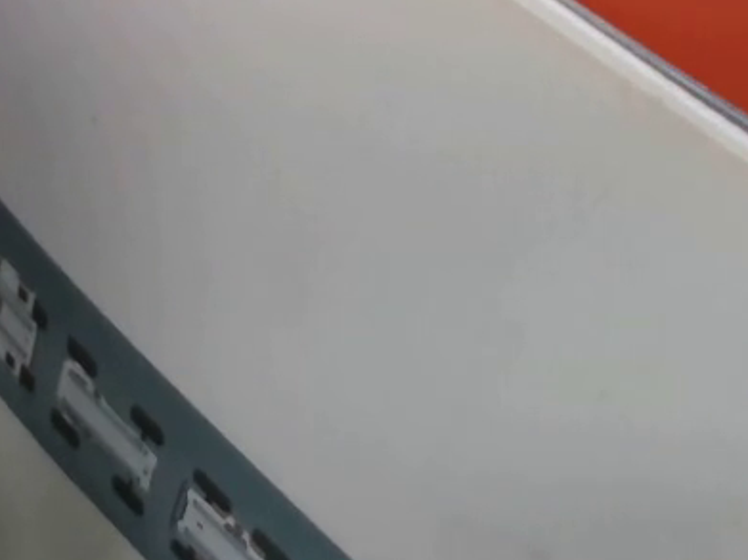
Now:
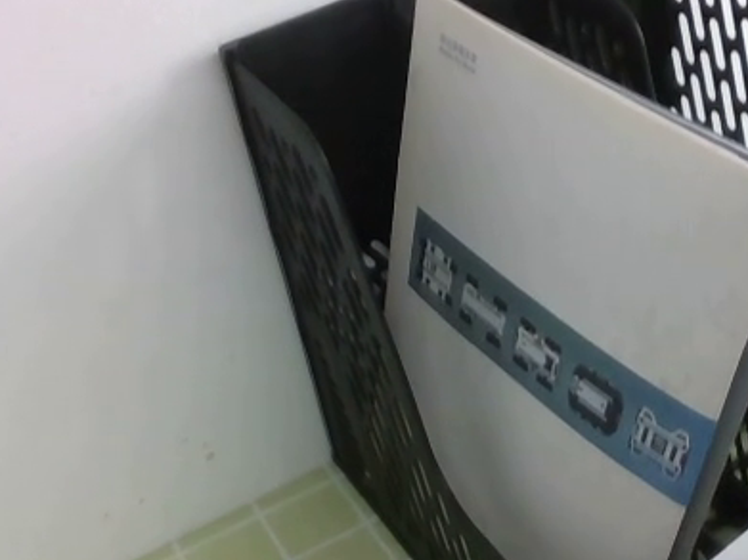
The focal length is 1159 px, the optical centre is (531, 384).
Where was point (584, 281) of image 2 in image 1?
[376, 423]
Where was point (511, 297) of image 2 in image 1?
[175, 421]
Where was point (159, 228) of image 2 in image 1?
out of view
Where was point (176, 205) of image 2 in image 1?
out of view
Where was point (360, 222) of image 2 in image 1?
out of view
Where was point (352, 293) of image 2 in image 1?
out of view
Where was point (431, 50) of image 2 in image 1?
out of view
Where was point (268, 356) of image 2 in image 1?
out of view
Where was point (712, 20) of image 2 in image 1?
out of view
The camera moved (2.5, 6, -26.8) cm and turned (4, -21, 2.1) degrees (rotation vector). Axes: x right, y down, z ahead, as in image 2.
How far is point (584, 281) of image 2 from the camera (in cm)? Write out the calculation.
Same point in image 1: (376, 423)
Lens distortion: small
Corrected for the turn = (376, 423) rotated by (-4, 21, -2.1) degrees = (810, 505)
Parallax in x = 810 - 584 = 226 px
Pixels from centre = 810 - 531 = 279 px
Depth = (focal length · move right - pixels from centre · move ahead) / parallax = (1159 · 2.5 - 279 · (-26.8)) / 226 = (2897.5 - (-7477.2)) / 226 = 10374.7 / 226 = 45.9 cm
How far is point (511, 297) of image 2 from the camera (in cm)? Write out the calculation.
Same point in image 1: (175, 421)
Lens distortion: small
Corrected for the turn = (175, 421) rotated by (-4, 21, -2.1) degrees = (613, 505)
Parallax in y = 505 - 297 = 208 px
Pixels from centre = 505 - 384 = 121 px
Depth = (focal length · move down - pixels from centre · move ahead) / parallax = (1159 · 6 - 121 · (-26.8)) / 208 = (6954 - (-3242.8)) / 208 = 10196.8 / 208 = 49.0 cm
